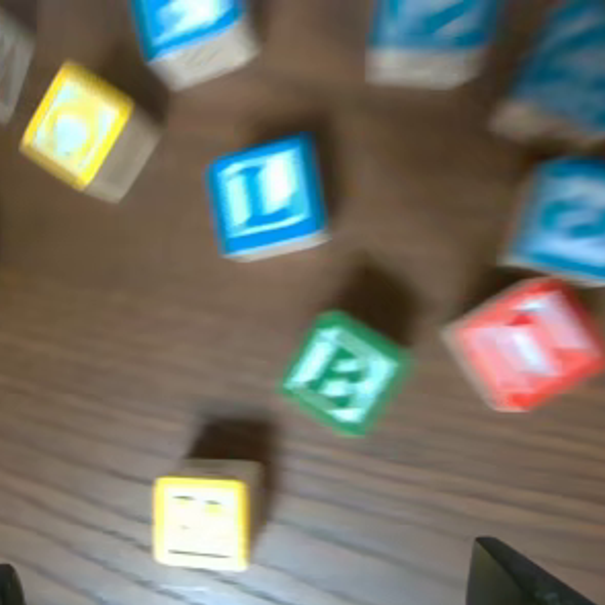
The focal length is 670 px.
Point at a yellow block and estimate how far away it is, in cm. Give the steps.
Position in the image: (85, 109)
Edges: (50, 169), (102, 81)
Span in pixels = sqrt((102 - 50)^2 + (169 - 81)^2) = 102 px
Real span: about 3.3 cm
Distance = focal length * real span / span in pixels = 670 * 3.3 / 102 = 21.7 cm
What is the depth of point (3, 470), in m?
0.269
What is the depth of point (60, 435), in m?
0.262
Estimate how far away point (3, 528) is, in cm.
27.1
